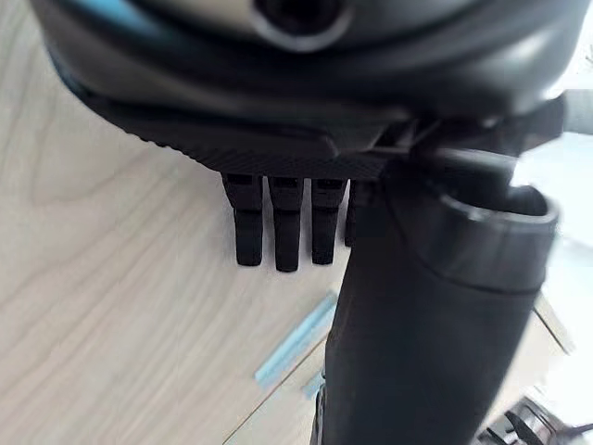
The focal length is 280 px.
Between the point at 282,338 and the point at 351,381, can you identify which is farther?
the point at 282,338

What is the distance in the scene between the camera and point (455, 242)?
45 mm

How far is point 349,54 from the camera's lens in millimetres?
42

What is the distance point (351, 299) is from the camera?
64mm

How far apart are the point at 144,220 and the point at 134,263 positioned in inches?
1.10

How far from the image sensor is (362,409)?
6.3 centimetres

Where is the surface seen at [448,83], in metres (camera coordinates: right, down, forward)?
(0.022, -0.024, 0.044)

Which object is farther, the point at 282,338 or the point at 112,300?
the point at 282,338

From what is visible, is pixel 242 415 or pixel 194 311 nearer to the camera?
pixel 194 311

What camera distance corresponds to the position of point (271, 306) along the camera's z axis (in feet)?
0.697

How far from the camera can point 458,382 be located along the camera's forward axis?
0.051 metres

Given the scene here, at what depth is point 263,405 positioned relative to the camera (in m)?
0.256

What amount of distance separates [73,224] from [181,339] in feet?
0.333

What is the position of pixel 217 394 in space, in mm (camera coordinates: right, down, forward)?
(-76, 131, 231)

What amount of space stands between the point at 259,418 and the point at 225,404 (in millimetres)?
42

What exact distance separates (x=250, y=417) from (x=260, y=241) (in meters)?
0.184

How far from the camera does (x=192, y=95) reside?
1.90 inches
